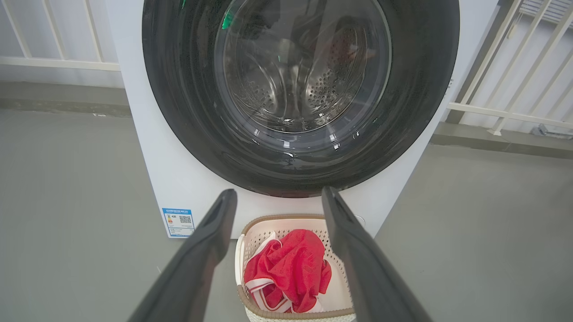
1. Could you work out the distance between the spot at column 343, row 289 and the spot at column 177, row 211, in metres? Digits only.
0.463
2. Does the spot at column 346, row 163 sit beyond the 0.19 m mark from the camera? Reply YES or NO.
YES
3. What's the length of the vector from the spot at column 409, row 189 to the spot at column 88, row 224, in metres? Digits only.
1.255
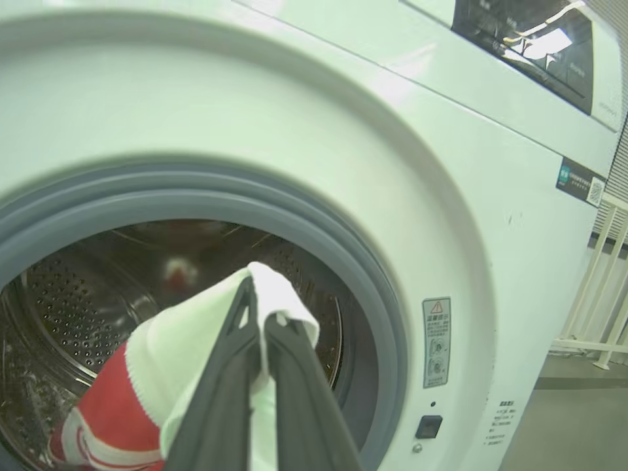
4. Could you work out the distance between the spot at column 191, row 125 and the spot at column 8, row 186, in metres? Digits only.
0.094
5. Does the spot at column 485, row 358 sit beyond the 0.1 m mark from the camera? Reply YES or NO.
YES
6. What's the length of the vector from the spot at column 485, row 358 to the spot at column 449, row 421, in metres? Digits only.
0.062
